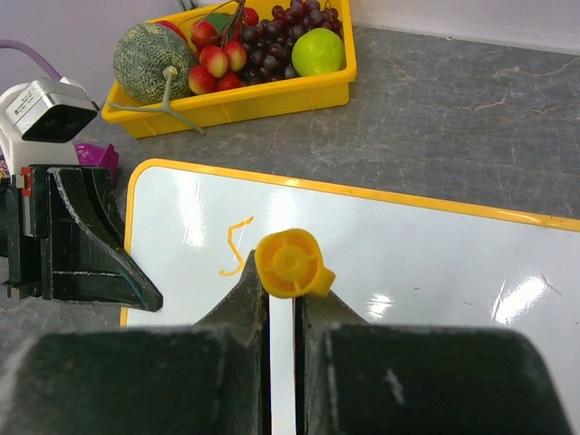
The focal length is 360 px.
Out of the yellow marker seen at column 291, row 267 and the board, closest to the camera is the yellow marker.
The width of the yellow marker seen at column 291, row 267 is seventeen millimetres.
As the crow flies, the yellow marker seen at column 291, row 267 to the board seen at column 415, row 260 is one hundred twenty-four millimetres.
